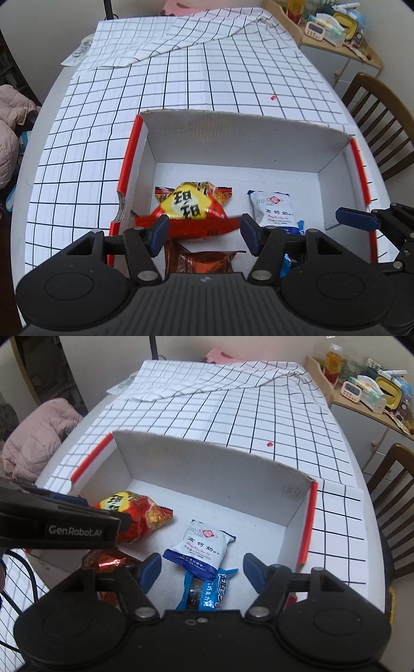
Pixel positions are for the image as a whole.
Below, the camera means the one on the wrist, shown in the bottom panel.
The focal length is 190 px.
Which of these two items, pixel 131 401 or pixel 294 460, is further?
pixel 131 401

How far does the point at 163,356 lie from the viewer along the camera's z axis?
69.2 cm

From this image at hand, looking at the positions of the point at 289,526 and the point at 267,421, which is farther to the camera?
the point at 267,421

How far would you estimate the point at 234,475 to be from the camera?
0.23m

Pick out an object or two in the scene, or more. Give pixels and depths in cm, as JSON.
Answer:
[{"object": "blue wrapper", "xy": [207, 591], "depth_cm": 20.0}, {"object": "white milk-snack packet", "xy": [201, 548], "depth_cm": 22.8}]

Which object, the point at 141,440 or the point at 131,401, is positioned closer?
the point at 141,440

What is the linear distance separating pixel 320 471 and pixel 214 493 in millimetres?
227

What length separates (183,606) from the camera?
195mm

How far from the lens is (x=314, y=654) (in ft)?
0.11

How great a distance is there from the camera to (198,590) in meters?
0.20

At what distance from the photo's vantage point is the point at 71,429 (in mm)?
785

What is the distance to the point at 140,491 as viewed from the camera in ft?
1.05

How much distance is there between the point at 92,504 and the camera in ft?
0.83

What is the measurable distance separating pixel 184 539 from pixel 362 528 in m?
0.31

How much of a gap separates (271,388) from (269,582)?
2.103 ft

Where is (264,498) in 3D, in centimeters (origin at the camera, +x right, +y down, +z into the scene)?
(7.8, -1.7, 24.2)

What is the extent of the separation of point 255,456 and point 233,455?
0.03 metres

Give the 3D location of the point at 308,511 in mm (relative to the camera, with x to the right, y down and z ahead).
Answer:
(102, 0, 168)
